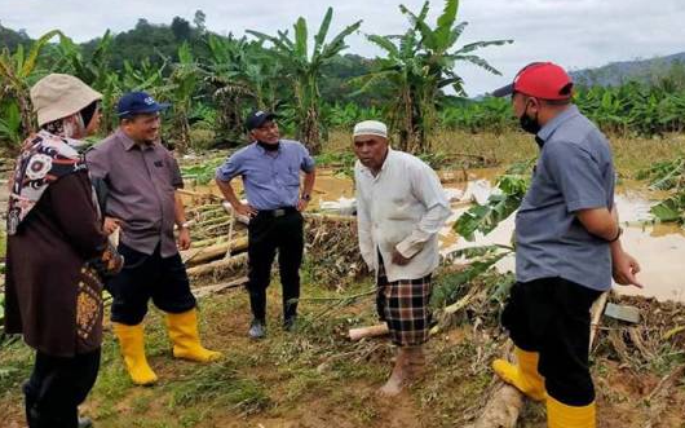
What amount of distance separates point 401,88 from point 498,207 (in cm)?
830

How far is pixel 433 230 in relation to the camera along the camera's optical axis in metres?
3.52

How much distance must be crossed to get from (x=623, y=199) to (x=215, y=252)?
5676 millimetres

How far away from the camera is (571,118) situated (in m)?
2.58

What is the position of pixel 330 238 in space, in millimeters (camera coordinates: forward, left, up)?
(6562, 122, -246)

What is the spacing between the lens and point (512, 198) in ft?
14.1

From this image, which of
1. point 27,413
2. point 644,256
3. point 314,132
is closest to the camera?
point 27,413

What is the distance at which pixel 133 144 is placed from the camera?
3.89 metres

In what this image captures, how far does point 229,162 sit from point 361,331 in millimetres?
1558

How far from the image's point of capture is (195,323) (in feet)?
14.5

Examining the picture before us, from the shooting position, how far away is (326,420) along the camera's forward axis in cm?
354

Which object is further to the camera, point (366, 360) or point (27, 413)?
point (366, 360)

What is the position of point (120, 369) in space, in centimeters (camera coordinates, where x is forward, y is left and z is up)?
(435, 146, -102)

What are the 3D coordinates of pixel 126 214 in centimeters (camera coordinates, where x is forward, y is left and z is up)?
(390, 128, 0)

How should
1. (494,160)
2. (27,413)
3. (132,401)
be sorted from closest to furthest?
(27,413) → (132,401) → (494,160)

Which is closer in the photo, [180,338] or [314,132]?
[180,338]

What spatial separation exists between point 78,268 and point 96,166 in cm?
113

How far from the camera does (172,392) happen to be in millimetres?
3976

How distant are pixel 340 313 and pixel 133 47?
111ft

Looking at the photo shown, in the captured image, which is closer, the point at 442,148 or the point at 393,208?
the point at 393,208

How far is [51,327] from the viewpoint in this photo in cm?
280

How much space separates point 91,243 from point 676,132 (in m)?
17.9

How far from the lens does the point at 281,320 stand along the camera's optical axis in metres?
5.16
